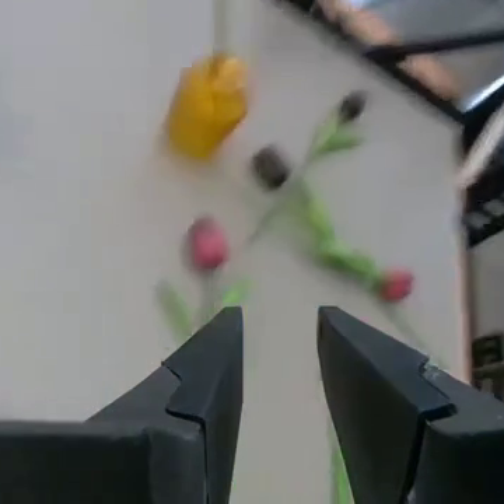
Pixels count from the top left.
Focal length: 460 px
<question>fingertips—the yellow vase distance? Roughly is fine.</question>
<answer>My estimate: 352 mm.</answer>
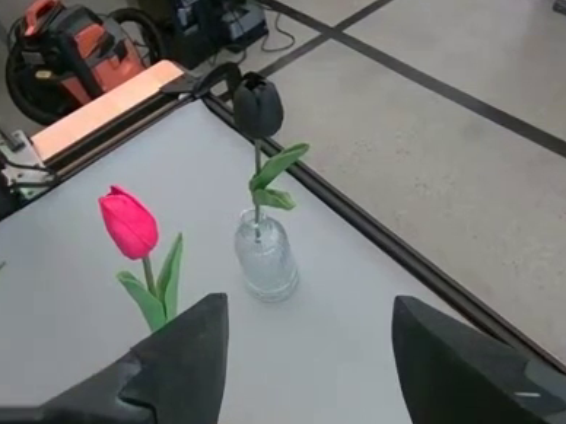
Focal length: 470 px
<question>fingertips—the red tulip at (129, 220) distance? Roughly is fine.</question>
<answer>My estimate: 194 mm.</answer>
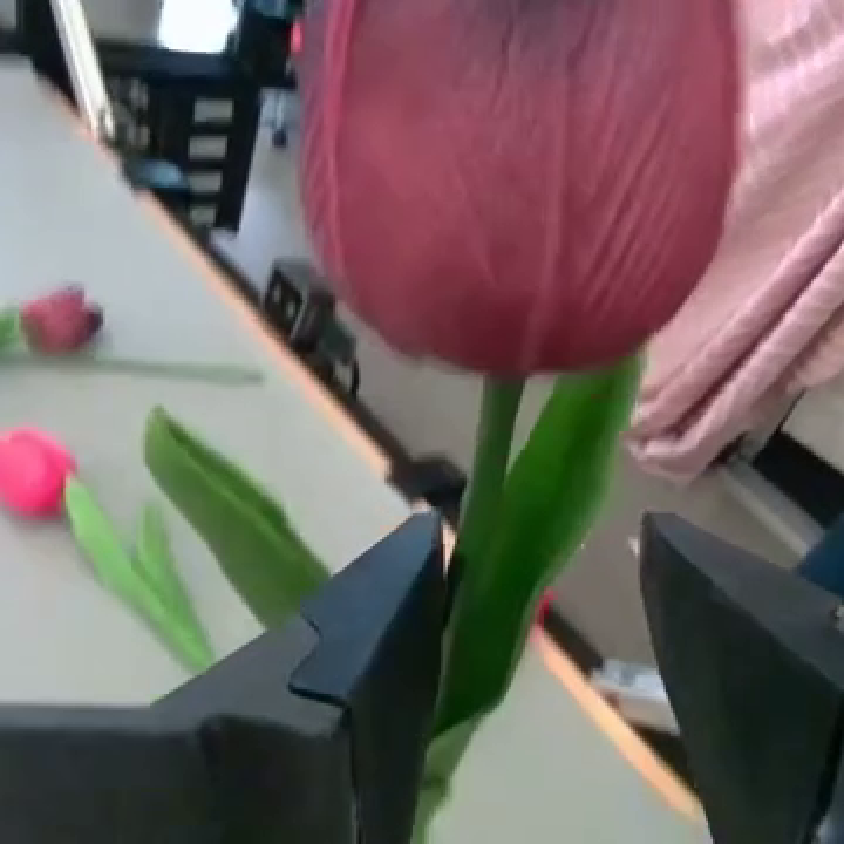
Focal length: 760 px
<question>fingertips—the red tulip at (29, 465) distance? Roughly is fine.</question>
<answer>My estimate: 325 mm.</answer>
